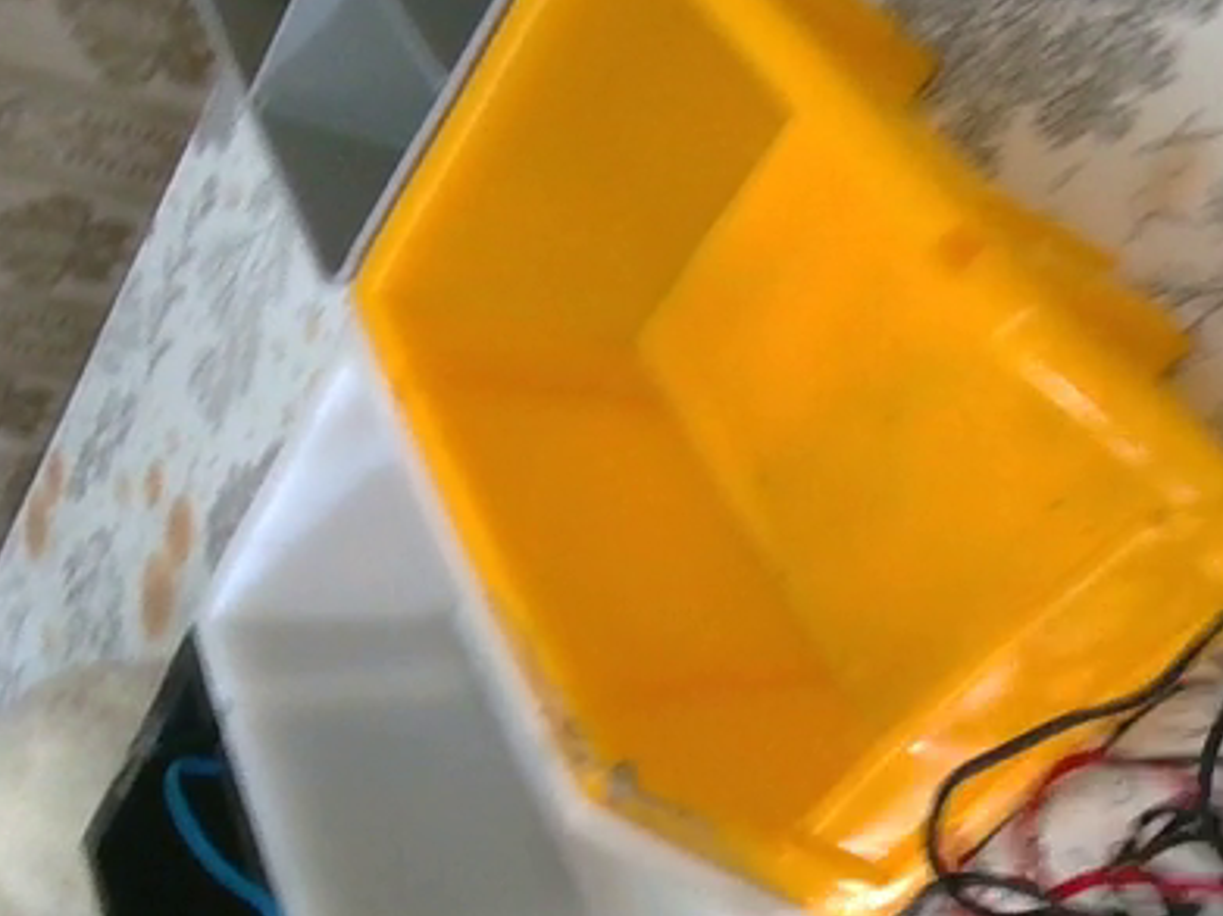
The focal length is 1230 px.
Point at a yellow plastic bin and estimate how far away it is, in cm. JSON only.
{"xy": [827, 486], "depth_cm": 28.6}
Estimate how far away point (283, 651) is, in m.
0.345
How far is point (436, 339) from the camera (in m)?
0.280
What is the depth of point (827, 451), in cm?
28.6
